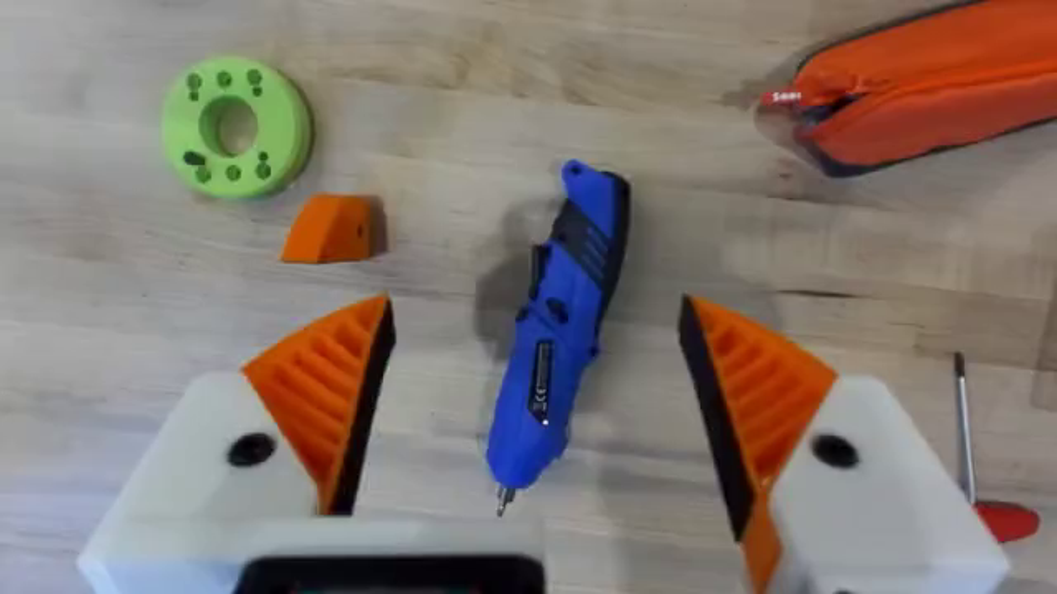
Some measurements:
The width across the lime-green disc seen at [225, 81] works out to 9cm.
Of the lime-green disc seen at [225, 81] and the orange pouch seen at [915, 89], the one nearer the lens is the orange pouch.
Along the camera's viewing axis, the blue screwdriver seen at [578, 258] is 36cm out.
